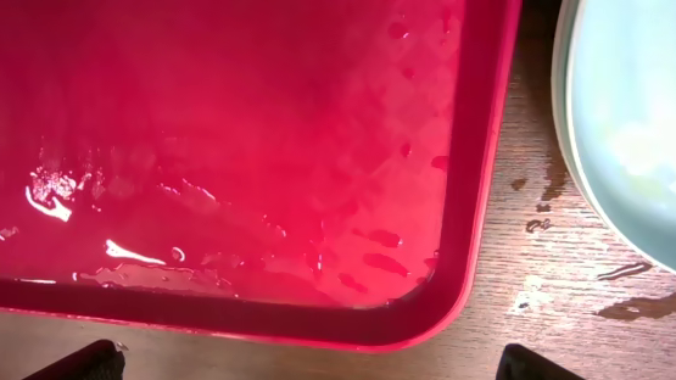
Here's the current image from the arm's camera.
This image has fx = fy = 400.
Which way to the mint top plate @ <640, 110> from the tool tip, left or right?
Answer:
right
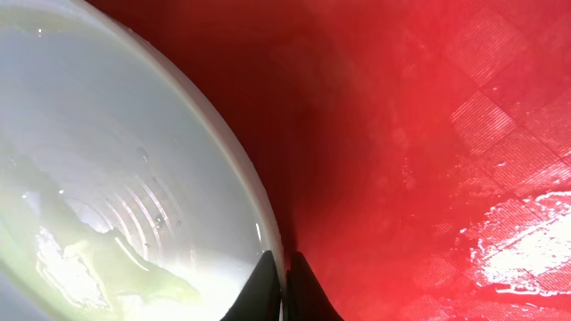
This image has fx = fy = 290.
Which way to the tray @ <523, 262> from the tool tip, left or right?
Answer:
right
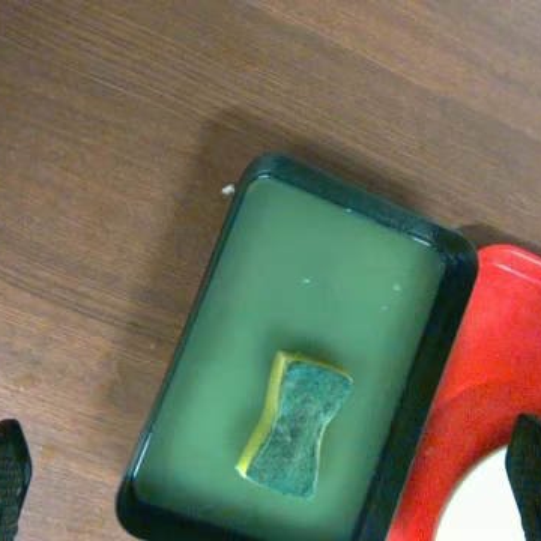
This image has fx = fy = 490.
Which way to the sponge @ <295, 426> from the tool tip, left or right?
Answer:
right
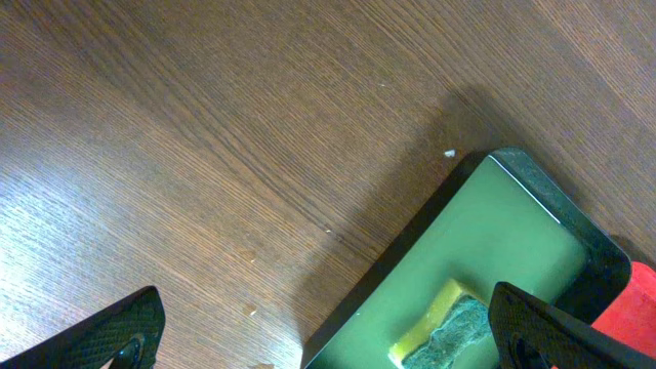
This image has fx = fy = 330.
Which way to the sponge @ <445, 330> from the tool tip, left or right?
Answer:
right
